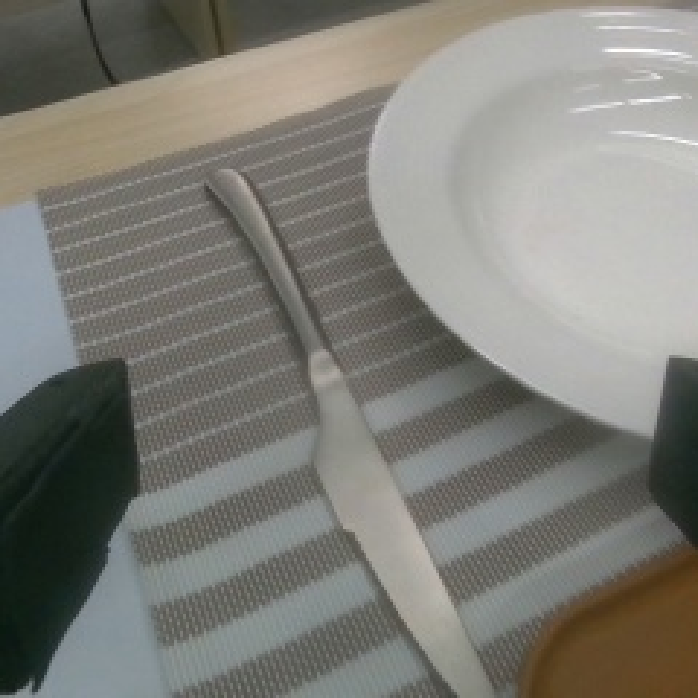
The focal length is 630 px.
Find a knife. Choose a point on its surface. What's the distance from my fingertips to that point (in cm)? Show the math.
Where the fingertips would meet: at (385, 391), depth ≈ 11.4 cm
Knife: at (341, 437), depth ≈ 20.0 cm
Ahead = object depth − fingertip depth = 20.0 − 11.4 = 8.6 cm
Right of the fingertips ≈ -0.7 cm
Down from the fingertips ≈ 2.0 cm
Distance = √(ahead² + right² + down²) = √(8.6² + (-0.7)² + 2.0²) = 8.9 cm
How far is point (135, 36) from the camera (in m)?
1.21
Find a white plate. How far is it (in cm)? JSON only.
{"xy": [647, 205], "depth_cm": 24.5}
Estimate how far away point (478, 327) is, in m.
0.18
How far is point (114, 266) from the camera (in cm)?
24.3
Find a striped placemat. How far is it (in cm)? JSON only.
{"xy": [196, 350], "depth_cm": 22.1}
